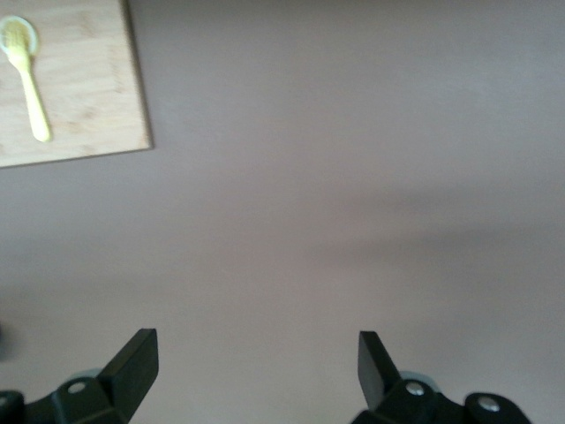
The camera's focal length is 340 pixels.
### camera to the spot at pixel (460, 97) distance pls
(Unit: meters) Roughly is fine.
0.52 meters

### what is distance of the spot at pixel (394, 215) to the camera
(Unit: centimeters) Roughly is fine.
56 centimeters

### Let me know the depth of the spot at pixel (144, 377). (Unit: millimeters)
138 millimeters

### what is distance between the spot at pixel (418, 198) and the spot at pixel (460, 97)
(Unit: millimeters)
166 millimeters

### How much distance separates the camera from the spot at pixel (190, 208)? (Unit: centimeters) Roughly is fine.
57 centimeters

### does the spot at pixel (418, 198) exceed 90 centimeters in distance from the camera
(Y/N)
N

